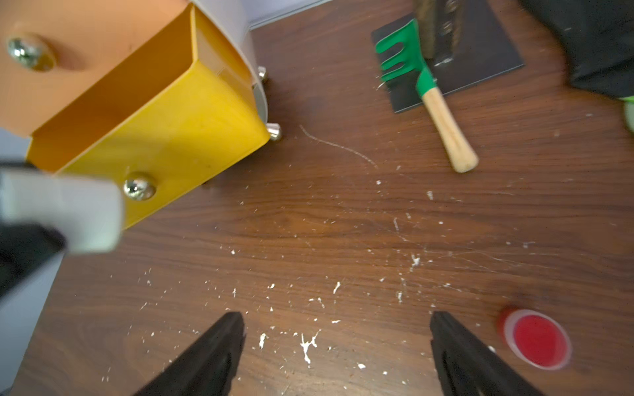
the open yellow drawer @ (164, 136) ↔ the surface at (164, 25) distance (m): 0.086
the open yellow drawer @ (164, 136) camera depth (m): 0.171
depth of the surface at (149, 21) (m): 0.173
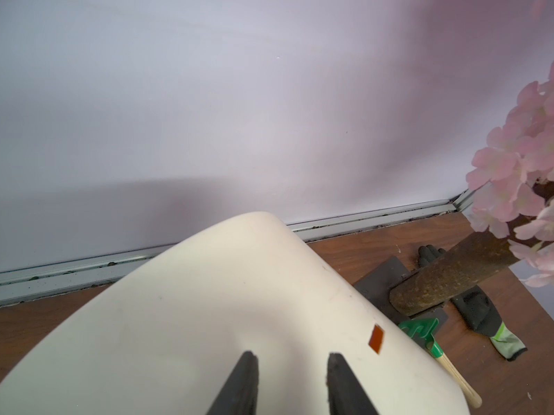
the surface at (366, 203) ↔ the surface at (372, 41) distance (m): 0.315
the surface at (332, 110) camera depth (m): 0.277
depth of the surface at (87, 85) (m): 0.190
